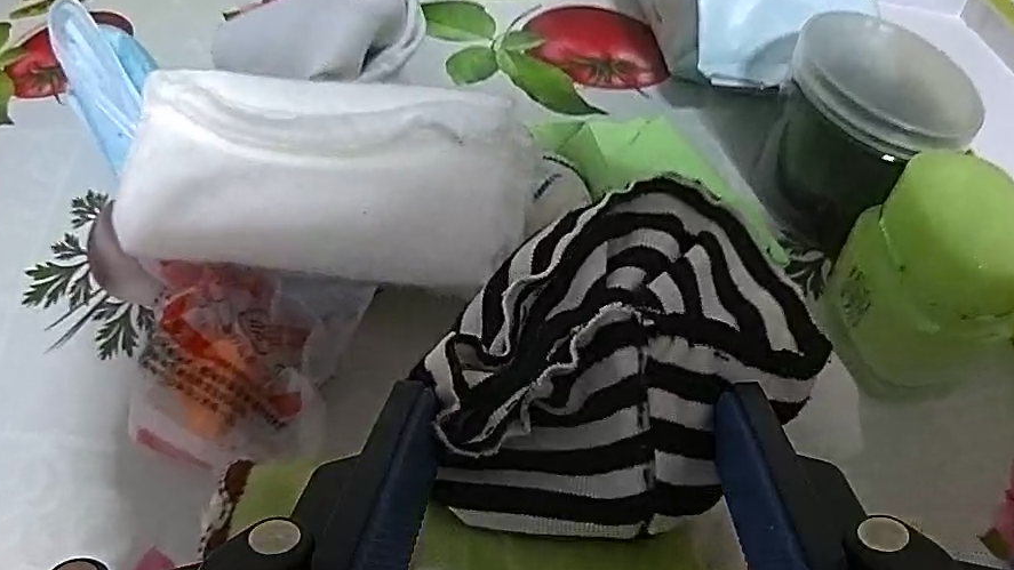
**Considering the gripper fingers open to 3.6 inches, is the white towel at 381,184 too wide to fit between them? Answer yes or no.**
no

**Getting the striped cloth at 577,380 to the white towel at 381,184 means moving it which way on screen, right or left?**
left

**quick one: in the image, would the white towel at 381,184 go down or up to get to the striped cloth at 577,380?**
down

